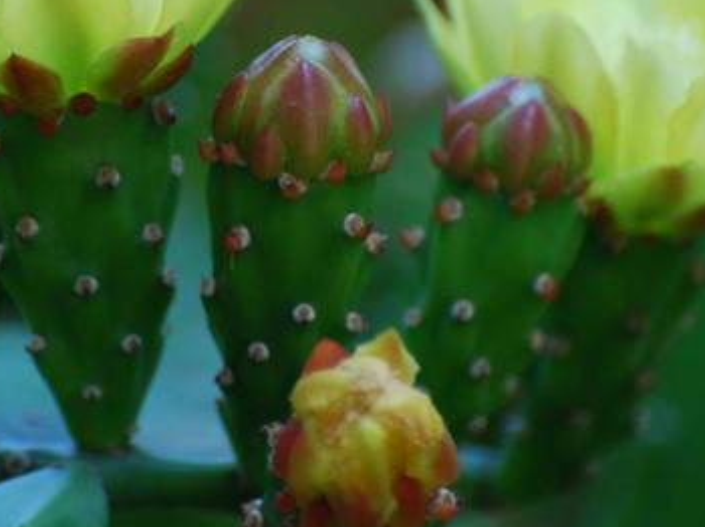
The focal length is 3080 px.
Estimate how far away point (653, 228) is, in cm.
44.2
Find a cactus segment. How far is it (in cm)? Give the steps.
Location: (289, 224)
Edge pixels: (248, 485), (317, 39)
Span in pixels = √((317 − 248)² + (485 − 39)²) = 451 px
Real span ≈ 6.0 cm
Depth = focal length × real span / span in pixels = 3080 × 6.0 / 451 = 41.0 cm
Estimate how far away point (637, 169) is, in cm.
43.0
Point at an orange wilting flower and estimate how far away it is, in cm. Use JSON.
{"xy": [363, 451], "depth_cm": 38.2}
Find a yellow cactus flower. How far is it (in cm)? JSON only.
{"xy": [661, 47], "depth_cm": 44.3}
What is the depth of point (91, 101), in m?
0.409
